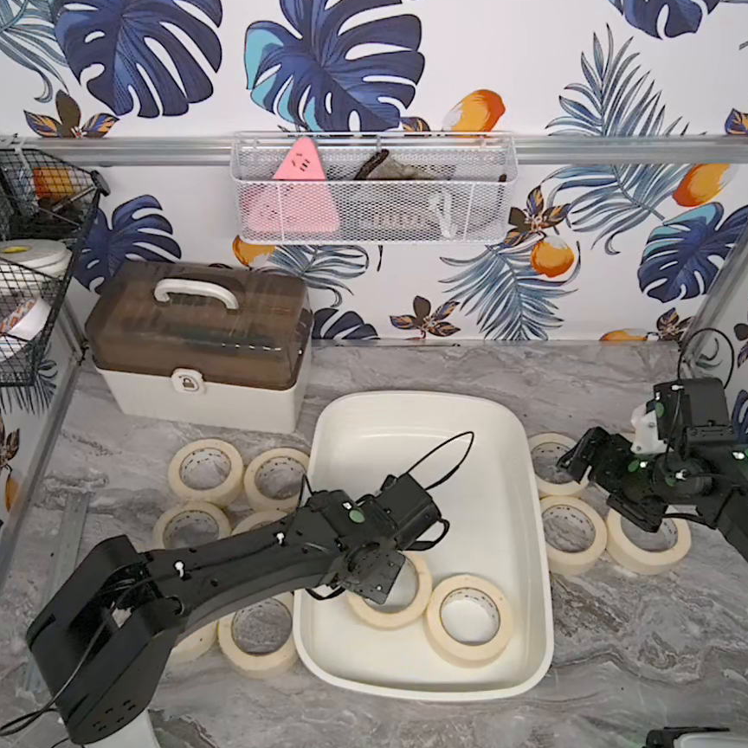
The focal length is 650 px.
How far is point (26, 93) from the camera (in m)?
0.898
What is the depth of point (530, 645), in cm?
85.1
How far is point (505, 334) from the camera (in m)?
1.256
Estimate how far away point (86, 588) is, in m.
0.474
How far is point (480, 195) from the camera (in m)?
0.960
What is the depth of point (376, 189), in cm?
95.2
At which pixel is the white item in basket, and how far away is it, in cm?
(24, 277), 81.9 cm
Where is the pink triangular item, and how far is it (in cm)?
(299, 202), 88.6 cm
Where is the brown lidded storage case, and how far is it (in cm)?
(180, 344), 99.6 cm
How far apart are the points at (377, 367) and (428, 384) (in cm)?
10.0
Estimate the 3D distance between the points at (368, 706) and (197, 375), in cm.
52.6
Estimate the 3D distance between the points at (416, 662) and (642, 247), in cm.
77.6
